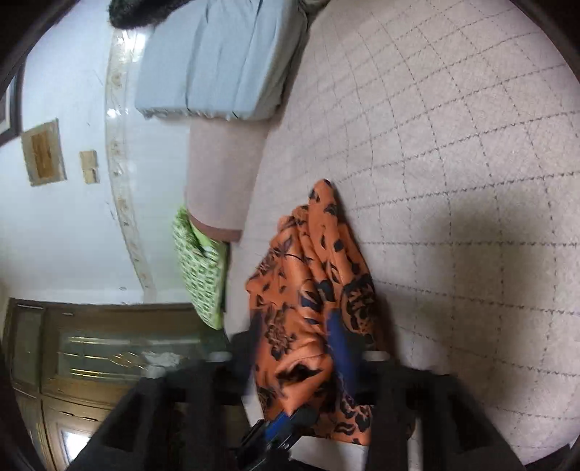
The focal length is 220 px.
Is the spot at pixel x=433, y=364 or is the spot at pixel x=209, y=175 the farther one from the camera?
The spot at pixel x=209, y=175 is further away.

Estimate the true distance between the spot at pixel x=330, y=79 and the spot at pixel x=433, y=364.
I'd say 289 millimeters.

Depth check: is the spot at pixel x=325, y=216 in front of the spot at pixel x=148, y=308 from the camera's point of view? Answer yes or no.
Yes.

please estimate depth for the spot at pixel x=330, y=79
The camera is 196 millimeters from the spot at pixel x=330, y=79.

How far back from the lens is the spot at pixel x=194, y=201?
Looks like 592 millimeters.

